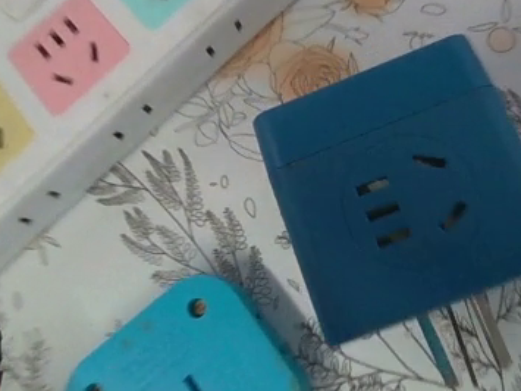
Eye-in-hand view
If a caption for this image read 'the dark blue cube adapter @ (410, 187) is on the left, the light blue adapter @ (182, 378) is on the right', would the caption contain an error?
yes
Which vertical edge of the picture, right or left, is nearest to the light blue adapter @ (182, 378)?
left
Would someone who claims the dark blue cube adapter @ (410, 187) lies right of the image centre be mistaken?
no
